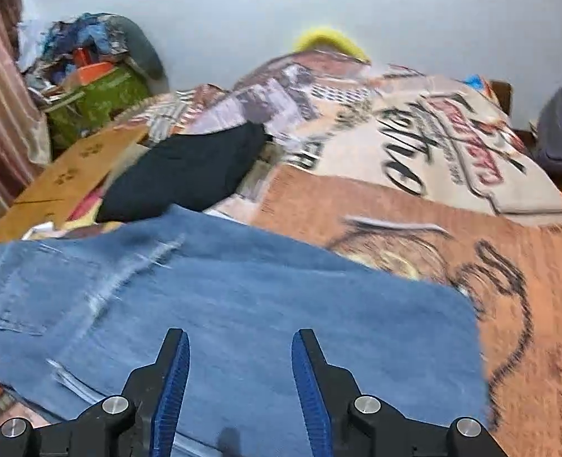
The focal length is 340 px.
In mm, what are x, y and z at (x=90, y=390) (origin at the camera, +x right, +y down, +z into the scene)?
(-124, 107, 184)

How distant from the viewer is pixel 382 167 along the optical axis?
42.0 centimetres

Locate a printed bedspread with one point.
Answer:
(543, 311)

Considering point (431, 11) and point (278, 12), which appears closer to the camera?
point (431, 11)

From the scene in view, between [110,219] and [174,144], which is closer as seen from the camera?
[110,219]

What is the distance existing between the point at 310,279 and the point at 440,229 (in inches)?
7.64

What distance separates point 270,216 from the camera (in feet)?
1.28

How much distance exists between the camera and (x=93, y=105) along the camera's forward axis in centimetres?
144.9

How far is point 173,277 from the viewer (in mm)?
261

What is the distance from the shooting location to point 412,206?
0.38 m

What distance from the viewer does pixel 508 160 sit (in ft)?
1.33

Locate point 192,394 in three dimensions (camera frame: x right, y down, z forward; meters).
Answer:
(-0.050, 0.096, 0.178)

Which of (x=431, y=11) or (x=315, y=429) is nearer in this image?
(x=315, y=429)

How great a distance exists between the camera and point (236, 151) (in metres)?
0.48

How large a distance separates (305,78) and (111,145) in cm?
58.2

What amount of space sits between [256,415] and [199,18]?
1793mm

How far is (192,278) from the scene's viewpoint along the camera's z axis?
0.848ft

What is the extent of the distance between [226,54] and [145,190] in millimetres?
1388
